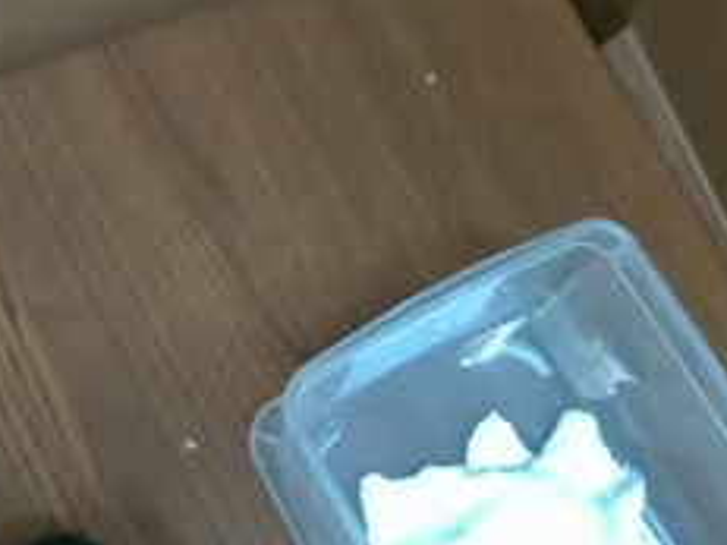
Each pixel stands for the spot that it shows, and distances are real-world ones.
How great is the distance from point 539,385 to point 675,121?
0.231 meters

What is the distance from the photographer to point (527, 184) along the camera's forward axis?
60.5 centimetres

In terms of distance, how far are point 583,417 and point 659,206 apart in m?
0.162

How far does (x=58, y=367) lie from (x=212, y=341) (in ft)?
0.251

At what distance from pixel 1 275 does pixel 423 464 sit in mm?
229

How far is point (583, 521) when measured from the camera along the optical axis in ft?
1.581

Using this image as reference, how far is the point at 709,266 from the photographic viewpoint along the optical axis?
616 millimetres

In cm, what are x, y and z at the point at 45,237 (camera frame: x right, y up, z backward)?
(-16.0, 1.6, -51.8)

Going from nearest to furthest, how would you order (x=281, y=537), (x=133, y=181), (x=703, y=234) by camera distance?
1. (x=281, y=537)
2. (x=133, y=181)
3. (x=703, y=234)

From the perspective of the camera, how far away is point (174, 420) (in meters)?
0.498

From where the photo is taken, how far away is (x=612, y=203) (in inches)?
24.22

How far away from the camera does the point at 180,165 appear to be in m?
0.552

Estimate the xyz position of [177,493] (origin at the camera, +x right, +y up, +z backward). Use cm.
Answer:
(-8.9, -10.6, -48.4)

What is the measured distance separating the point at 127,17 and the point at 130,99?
0.044m

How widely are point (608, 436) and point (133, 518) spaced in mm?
247

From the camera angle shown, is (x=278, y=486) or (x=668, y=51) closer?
(x=278, y=486)

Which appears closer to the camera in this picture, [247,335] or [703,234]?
[247,335]

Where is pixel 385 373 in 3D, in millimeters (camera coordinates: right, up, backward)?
(11, -51, -508)

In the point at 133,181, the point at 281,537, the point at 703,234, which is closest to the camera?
the point at 281,537

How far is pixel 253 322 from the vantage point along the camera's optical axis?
52.8 centimetres

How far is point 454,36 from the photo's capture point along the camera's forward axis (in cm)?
63.3

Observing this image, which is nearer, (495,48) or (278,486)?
(278,486)

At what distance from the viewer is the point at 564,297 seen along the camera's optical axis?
52.6 centimetres
